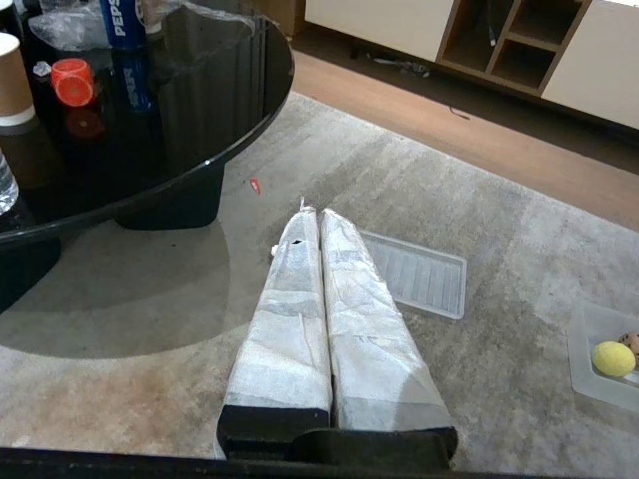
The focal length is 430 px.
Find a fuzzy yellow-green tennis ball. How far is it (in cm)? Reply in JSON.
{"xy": [612, 353], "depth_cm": 81.2}
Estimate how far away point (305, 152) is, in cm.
131.4
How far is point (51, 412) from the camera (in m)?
0.736
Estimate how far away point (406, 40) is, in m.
1.610
